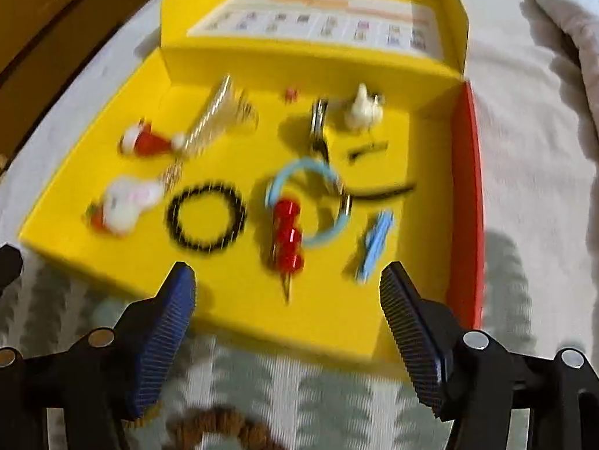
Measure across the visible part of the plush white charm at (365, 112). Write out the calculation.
True size ~ 3.5 cm
Opposite edges: (357, 130), (373, 96)
Size in the image = sqrt((373 - 357)**2 + (130 - 96)**2) = 38 px
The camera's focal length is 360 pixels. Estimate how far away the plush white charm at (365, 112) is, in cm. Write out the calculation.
Distance = focal length * true size / size in the image = 360 * 3.5 / 38 = 33.2 cm
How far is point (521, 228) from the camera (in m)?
0.261
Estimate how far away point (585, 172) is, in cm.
27.7
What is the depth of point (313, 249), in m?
0.261
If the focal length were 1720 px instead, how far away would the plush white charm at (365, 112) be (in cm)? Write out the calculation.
Distance = focal length * true size / size in the image = 1720 * 3.5 / 38 = 158.4 cm
